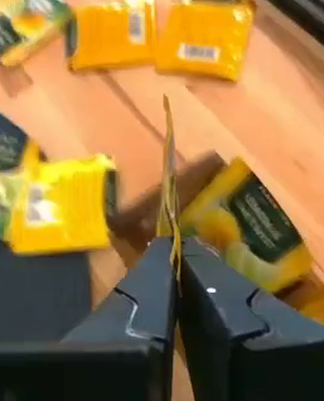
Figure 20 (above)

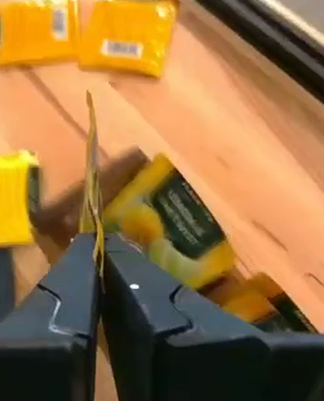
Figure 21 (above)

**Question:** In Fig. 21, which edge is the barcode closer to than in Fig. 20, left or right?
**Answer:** left

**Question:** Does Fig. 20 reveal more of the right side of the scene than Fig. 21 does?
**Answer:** no

